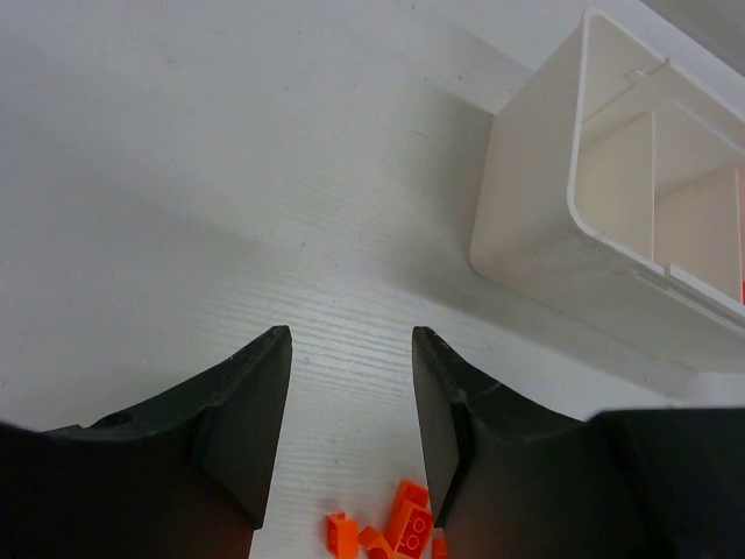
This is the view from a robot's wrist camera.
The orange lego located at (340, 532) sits 10.8 cm from the gripper's fingertips.
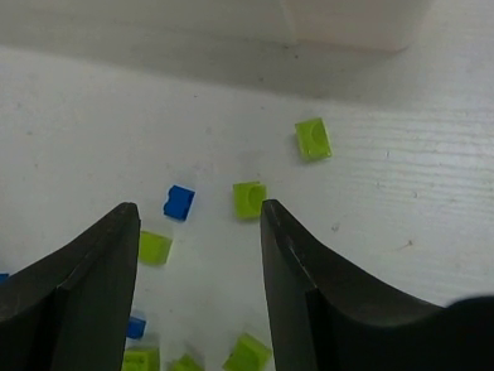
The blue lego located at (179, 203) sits 10.1 cm from the gripper's fingertips.
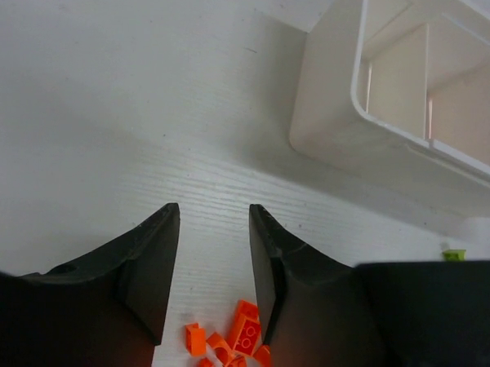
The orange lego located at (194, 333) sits 10.2 cm from the gripper's fingertips.
